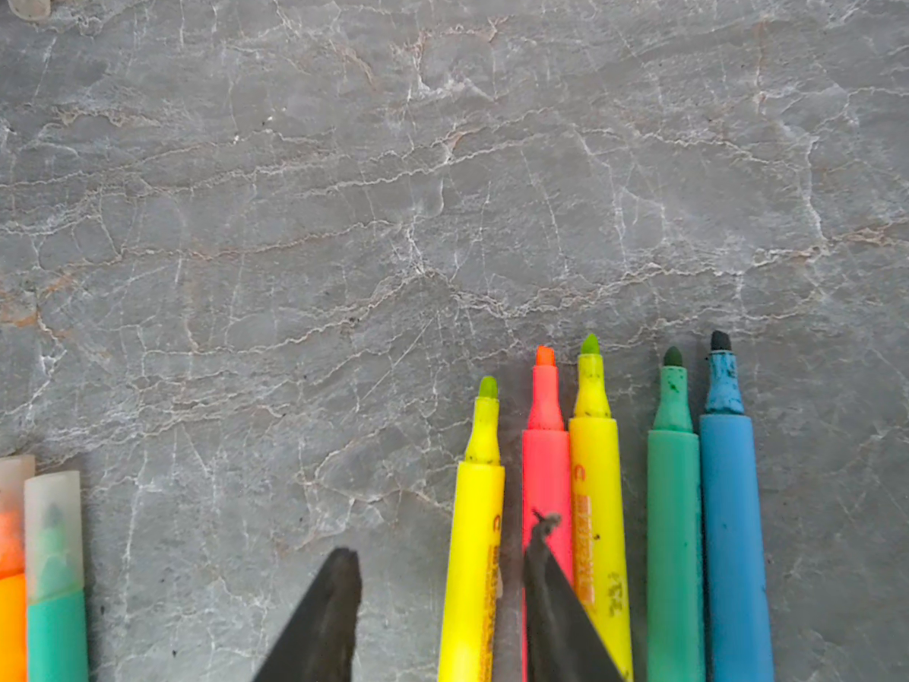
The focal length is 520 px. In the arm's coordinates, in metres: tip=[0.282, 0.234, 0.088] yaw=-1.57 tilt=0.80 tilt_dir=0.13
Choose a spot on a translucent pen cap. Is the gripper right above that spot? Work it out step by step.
Translucent pen cap: pixel (53, 493)
Spot straight below the gripper: (455, 535)
Error right in the picture ≈ -0.131 m
Error up in the picture ≈ 0.010 m
Picture right, in the arm's axes = (cos(yaw), sin(yaw)) = (cos(-1.57), sin(-1.57)) = (0.001, -1.000)
Picture up, in the arm's axes = (-sin(yaw), cos(yaw)) = (1.000, 0.001)
Move = error right * picture right + error up * picture up = -0.131 * (0.001, -1.000) + 0.010 * (1.000, 0.001) = (0.010, 0.131) m
Goal = tip + move = (0.282, 0.234) + (0.010, 0.131) = (0.292, 0.365) m
Distance to move = sqrt(0.010^2 + 0.131^2) = 0.131 m
Lined up (within 0.02 m)? 0.131 >= 0.02, so no
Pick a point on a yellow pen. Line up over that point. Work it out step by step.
Yellow pen: pixel (469, 620)
Spot straight below the gripper: (455, 535)
Error right in the picture ≈ 0.003 m
Error up in the picture ≈ -0.021 m
Picture right, in the arm's axes = (cos(yaw), sin(yaw)) = (cos(-1.57), sin(-1.57)) = (0.001, -1.000)
Picture up, in the arm's axes = (-sin(yaw), cos(yaw)) = (1.000, 0.001)
Move = error right * picture right + error up * picture up = 0.003 * (0.001, -1.000) + (-0.021) * (1.000, 0.001) = (-0.021, -0.003) m
Goal = tip + move = (0.282, 0.234) + (-0.021, -0.003) = (0.261, 0.231) m
Distance to move = sqrt((-0.021)^2 + (-0.003)^2) = 0.021 m
Lined up to begin with (within 0.02 m)? 0.021 >= 0.02, so no
